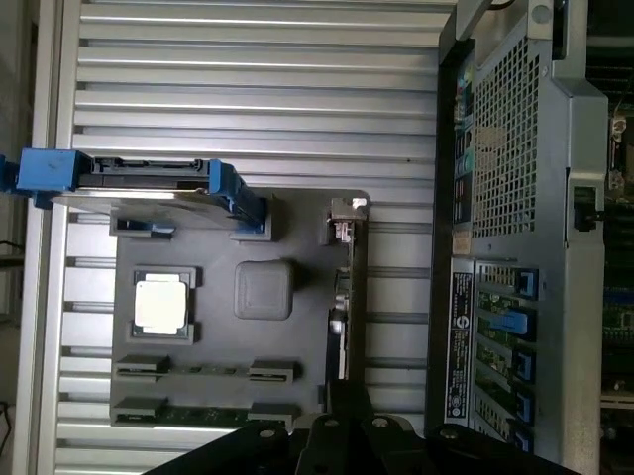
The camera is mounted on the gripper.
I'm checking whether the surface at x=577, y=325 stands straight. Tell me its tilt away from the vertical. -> 86 degrees
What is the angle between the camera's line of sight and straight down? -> 3 degrees
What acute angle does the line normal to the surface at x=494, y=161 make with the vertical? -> 90 degrees
